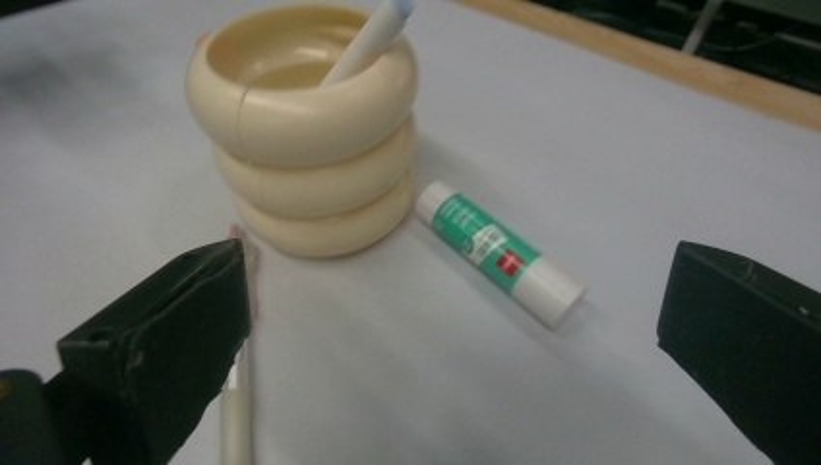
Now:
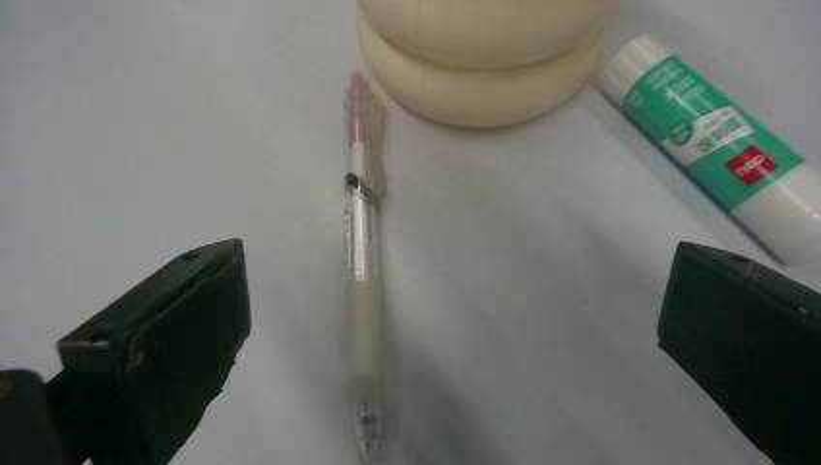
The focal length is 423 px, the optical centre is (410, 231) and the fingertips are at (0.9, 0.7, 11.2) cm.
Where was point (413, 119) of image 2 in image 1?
[280, 256]
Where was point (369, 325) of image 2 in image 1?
[239, 426]
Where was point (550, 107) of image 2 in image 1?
[379, 236]
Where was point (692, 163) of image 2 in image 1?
[480, 264]
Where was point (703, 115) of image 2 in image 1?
[478, 231]
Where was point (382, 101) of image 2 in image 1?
[256, 245]
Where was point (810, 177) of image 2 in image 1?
[545, 265]
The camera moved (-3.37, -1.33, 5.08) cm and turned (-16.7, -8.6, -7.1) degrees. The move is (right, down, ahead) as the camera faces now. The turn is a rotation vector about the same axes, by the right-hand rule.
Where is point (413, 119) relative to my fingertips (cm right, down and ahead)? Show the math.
Same point in image 1: (280, 256)
Lens distortion: small
Without the rotation = (280, 256) rotated by (16.7, 8.6, 7.1) degrees = (350, 120)
Disparity in x = 350 - 413 = -63 px
Pixels from centre = 350 - 410 = -60 px
Depth = (focal length * move right - pixels from centre * move ahead) / disparity = (423 * (-3.37) - (-60) * 5.08) / (-63) = (-1425.51 - (-304.8)) / (-63) = -1120.71 / (-63) = 17.8 cm
Right of the camera = (x - centre x) * depth / focal length = (413 - 410) * 17.8 / 423 = 0.1 cm
Down from the camera = (y - centre y) * depth / focal length = (119 - 231) * 17.8 / 423 = -4.7 cm
Offset = (right, down, depth) - fingertips = (0.1, -4.7, 17.8) - (0.9, 0.7, 11.2) = (-0.8, -5.4, 6.6) cm
Between the fingers? no
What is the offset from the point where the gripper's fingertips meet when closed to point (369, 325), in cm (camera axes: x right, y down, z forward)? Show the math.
Same point in image 1: (239, 426)
Lens distortion: small
Without the rotation = (239, 426) rotated by (16.7, 8.6, 7.1) degrees = (306, 270)
Disparity in x = 306 - 369 = -63 px
Pixels from centre = 306 - 410 = -104 px
Depth = (focal length * move right - pixels from centre * move ahead) / disparity = (423 * (-3.37) - (-104) * 5.08) / (-63) = (-1425.51 - (-528.32)) / (-63) = -897.19 / (-63) = 14.2 cm
Right of the camera = (x - centre x) * depth / focal length = (369 - 410) * 14.2 / 423 = -1.4 cm
Down from the camera = (y - centre y) * depth / focal length = (325 - 231) * 14.2 / 423 = 3.2 cm
Offset = (right, down, depth) - fingertips = (-1.4, 3.2, 14.2) - (0.9, 0.7, 11.2) = (-2.3, 2.5, 3.0) cm
Between the fingers? no
